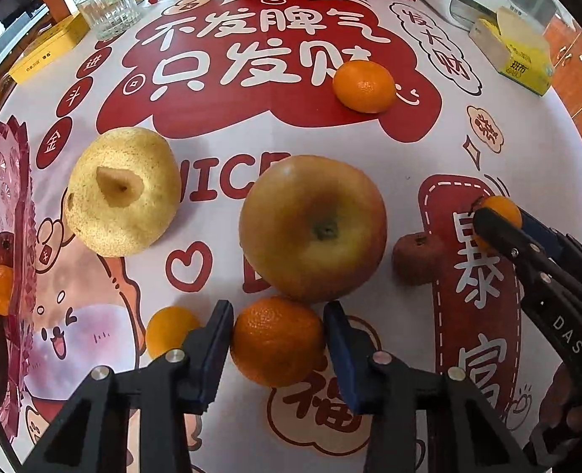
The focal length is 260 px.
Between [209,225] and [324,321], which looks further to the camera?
[209,225]

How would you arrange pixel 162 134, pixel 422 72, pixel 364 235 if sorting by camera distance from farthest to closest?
pixel 422 72 → pixel 162 134 → pixel 364 235

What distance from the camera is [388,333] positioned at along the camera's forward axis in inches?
5.39

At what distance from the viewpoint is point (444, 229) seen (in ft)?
0.51

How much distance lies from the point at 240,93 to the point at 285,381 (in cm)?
19.5

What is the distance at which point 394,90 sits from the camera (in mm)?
154

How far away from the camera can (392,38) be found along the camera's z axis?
0.22 meters

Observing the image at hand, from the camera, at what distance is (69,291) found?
0.13 m

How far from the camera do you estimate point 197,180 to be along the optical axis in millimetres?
157

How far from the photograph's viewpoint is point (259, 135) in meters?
0.17

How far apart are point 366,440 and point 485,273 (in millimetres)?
140

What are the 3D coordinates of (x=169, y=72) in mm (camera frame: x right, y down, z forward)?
(-110, -155, 187)

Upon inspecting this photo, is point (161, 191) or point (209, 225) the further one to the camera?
point (209, 225)

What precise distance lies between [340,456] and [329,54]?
31.5 cm

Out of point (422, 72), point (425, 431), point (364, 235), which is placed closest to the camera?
point (364, 235)

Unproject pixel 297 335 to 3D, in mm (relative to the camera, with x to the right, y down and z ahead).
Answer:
(3, 40, 98)

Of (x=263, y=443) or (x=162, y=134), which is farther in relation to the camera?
(x=162, y=134)

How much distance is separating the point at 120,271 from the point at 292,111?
0.16 metres

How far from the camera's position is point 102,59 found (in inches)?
7.95

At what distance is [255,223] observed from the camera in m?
0.10

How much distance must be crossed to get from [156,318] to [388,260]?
137 mm

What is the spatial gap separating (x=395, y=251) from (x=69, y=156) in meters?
0.27

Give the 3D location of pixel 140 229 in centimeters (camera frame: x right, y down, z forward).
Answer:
(-7.1, -0.4, 10.8)
